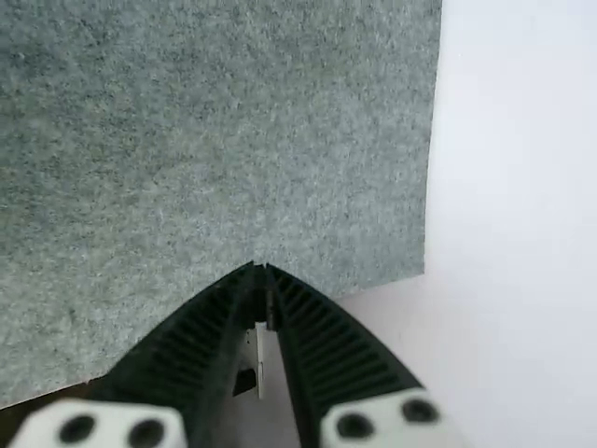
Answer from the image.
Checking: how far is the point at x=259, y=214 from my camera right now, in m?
about 0.326 m
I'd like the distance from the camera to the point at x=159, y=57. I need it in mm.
about 258 mm
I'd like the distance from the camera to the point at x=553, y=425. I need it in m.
about 0.419 m
